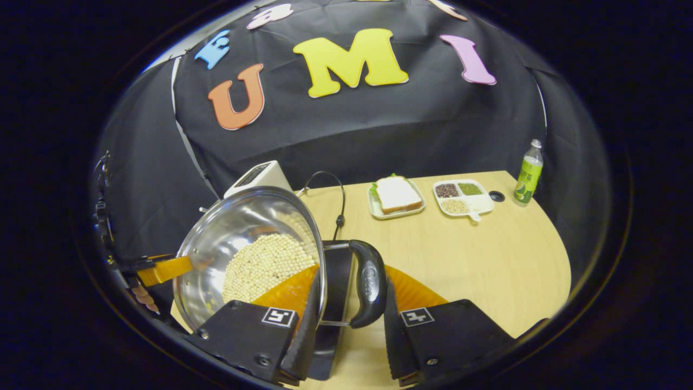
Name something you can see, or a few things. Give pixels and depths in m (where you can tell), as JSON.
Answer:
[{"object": "sandwich plate", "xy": [396, 196], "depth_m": 0.451}, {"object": "pot", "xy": [238, 227], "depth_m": 0.236}, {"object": "divided tray", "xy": [463, 196], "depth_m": 0.401}, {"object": "cooktop", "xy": [337, 265], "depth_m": 0.297}, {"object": "green bottle", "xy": [528, 173]}]

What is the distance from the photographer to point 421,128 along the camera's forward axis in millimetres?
552

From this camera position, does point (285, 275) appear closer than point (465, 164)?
Yes

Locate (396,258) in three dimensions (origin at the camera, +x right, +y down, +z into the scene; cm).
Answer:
(10.0, 13.8, 33.0)

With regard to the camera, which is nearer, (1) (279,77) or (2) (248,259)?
(2) (248,259)

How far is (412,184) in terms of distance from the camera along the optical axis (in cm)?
50.9

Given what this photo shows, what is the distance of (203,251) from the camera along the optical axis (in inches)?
8.10

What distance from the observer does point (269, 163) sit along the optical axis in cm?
55.5

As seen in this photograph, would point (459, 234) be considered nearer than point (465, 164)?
Yes

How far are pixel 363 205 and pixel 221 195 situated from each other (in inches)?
29.38

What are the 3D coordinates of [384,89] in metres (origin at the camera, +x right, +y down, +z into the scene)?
(0.129, -0.433, 0.488)

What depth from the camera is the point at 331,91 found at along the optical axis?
512mm

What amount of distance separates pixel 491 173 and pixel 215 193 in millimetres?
1231

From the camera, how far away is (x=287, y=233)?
228 mm

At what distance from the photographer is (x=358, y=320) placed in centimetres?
8.3

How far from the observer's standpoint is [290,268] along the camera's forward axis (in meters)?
0.191

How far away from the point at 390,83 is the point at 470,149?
43.9 centimetres

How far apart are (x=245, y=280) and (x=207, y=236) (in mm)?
109
